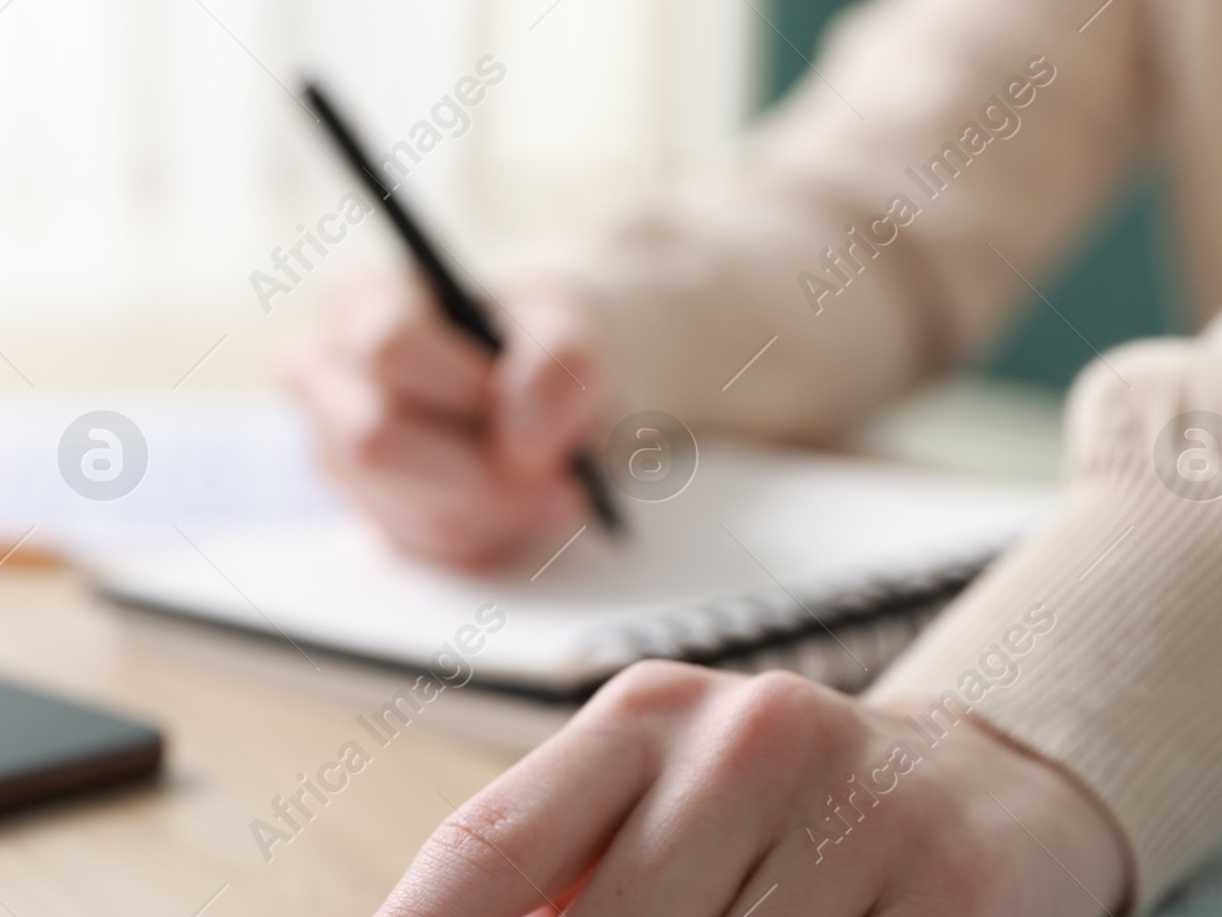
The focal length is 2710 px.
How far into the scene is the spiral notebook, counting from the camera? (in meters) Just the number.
0.61
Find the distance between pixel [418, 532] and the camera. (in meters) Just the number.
0.65
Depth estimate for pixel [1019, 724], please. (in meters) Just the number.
0.47
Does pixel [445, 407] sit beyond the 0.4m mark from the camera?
yes
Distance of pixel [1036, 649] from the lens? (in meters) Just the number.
0.48
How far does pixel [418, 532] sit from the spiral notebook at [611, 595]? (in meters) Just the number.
0.06
